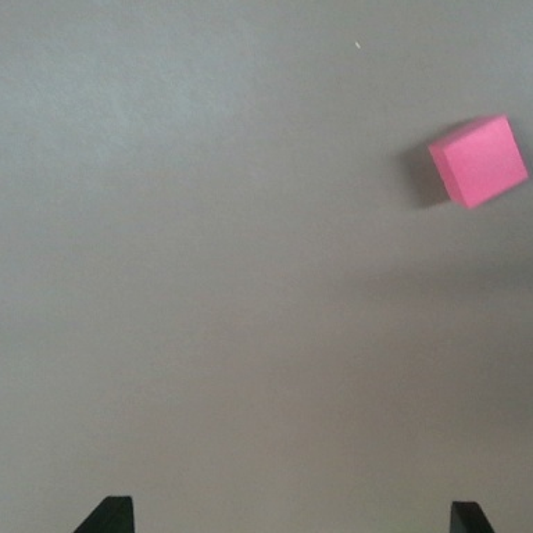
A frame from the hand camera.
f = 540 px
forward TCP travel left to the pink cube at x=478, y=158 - 32.3 cm.
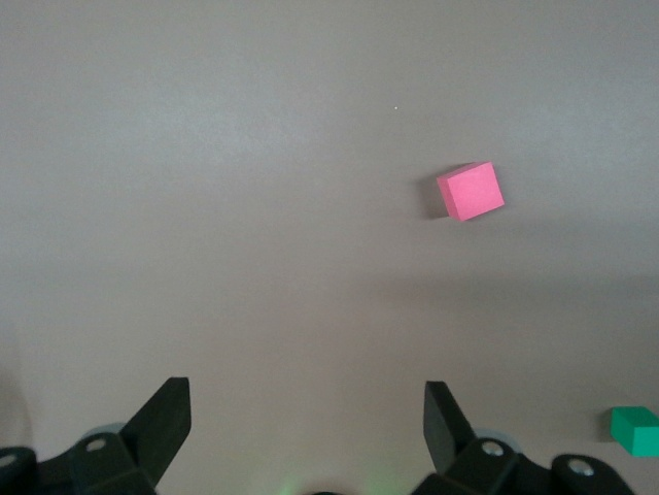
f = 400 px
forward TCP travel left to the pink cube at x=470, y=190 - 35.8 cm.
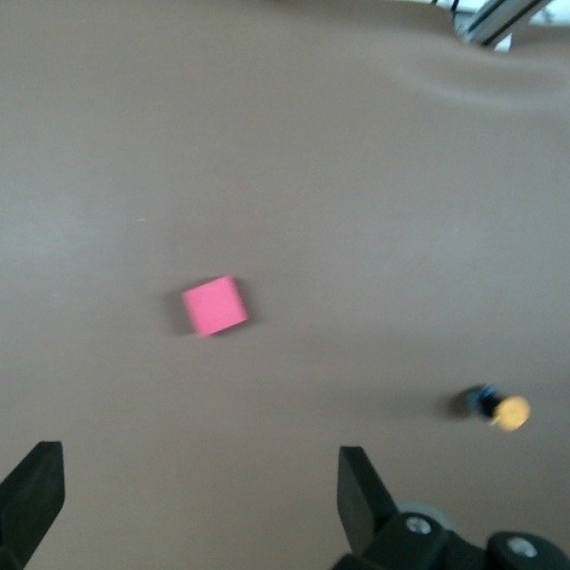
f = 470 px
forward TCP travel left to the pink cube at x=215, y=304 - 41.2 cm.
